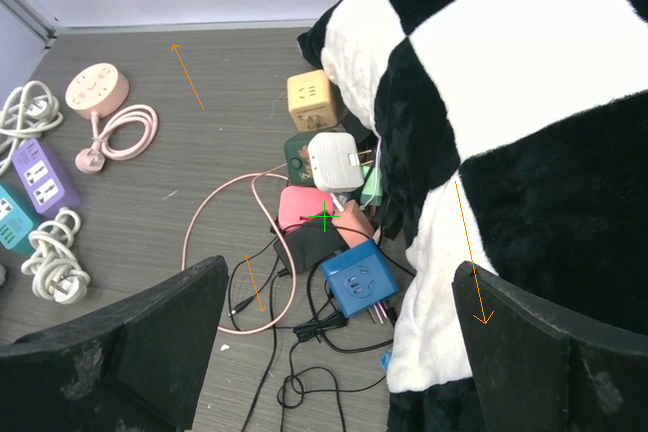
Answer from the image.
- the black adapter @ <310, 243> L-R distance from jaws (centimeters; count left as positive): 3.6
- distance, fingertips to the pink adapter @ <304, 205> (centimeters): 32.5
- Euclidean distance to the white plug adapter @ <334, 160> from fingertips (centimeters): 28.6
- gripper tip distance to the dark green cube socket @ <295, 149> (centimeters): 32.6
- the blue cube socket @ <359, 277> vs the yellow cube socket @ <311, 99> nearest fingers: blue cube socket
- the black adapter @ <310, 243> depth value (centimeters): 43.0
